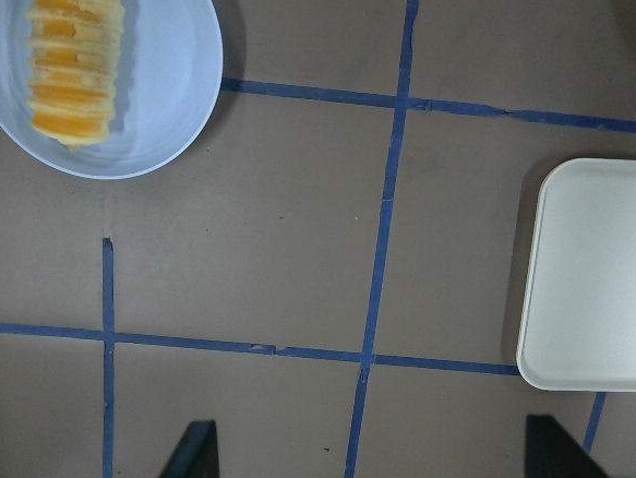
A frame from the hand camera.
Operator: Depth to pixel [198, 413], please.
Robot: Approximately 19.7 inches.
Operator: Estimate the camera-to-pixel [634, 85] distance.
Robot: Approximately 16.7 inches.
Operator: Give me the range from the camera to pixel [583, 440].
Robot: Approximately 19.8 inches.
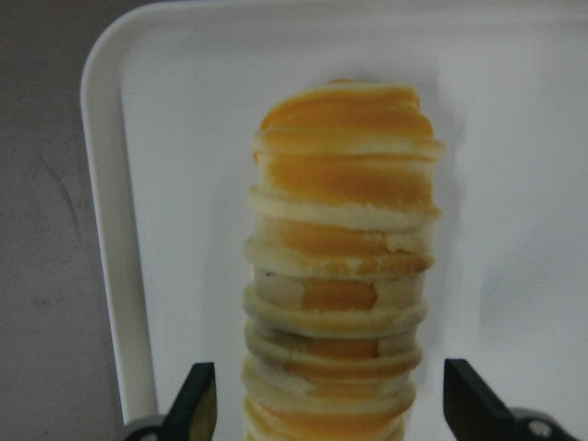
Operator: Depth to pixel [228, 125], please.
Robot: Approximately 6.5 inches.
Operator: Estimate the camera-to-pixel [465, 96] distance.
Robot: Approximately 6.3 inches.
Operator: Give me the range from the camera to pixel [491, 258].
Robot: Approximately 6.8 inches.
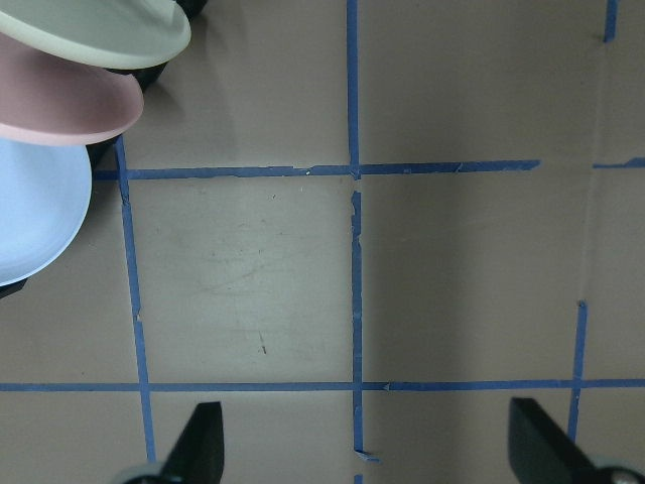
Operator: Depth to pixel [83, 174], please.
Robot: Approximately 17.4 inches.
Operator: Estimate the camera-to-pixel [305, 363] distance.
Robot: Approximately 20.3 inches.
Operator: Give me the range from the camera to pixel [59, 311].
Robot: Approximately 20.1 inches.
